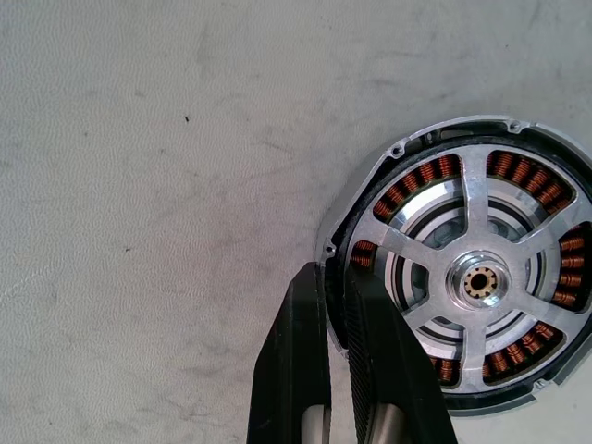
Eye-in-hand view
**Question:** i need the depth for pixel (323,165)
(Unit: cm) Reply in plain English.
**Answer:** The z-distance from the camera to pixel (323,165) is 12.1 cm.

**Question:** i need the depth for pixel (285,36)
(Unit: cm) Reply in plain English.
**Answer:** The z-distance from the camera to pixel (285,36) is 11.4 cm.

**Question:** i need the depth for pixel (101,270)
(Unit: cm) Reply in plain English.
**Answer:** The z-distance from the camera to pixel (101,270) is 11.1 cm.

**Question:** i need the depth for pixel (472,298)
(Unit: cm) Reply in plain English.
**Answer:** The z-distance from the camera to pixel (472,298) is 10.0 cm.

